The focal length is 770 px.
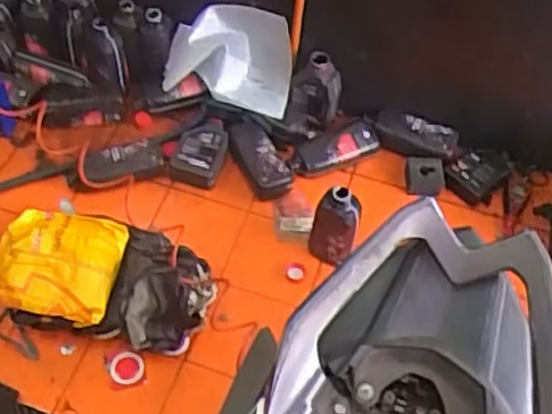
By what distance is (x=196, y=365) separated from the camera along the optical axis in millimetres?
1531

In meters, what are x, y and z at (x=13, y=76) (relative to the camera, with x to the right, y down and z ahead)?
(-0.629, -0.312, 1.817)

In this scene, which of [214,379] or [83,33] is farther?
[83,33]

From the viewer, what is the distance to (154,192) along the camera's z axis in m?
1.73

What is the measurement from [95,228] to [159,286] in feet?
0.58

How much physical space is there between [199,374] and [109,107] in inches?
27.24

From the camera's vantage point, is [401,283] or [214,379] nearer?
[401,283]

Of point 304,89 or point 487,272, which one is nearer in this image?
point 487,272

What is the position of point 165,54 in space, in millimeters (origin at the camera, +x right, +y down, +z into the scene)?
(-261, -362, 1806)

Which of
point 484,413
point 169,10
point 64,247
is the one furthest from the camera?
point 169,10

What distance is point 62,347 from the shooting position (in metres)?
1.52

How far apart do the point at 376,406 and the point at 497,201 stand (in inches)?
41.02

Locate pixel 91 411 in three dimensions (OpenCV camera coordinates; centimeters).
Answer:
(-35.6, 39.5, 147.4)

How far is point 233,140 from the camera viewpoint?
173.3 centimetres

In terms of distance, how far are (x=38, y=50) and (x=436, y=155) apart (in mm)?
968

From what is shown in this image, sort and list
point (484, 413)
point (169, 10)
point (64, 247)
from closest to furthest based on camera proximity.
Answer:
point (484, 413) → point (64, 247) → point (169, 10)

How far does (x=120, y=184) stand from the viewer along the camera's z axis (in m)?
1.71

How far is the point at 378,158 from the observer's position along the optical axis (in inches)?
70.26

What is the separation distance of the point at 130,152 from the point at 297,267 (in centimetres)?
46.0

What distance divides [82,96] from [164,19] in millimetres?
269

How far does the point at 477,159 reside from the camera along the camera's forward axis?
1.73 m

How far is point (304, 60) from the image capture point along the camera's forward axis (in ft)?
5.80

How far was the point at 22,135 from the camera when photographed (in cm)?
174.8
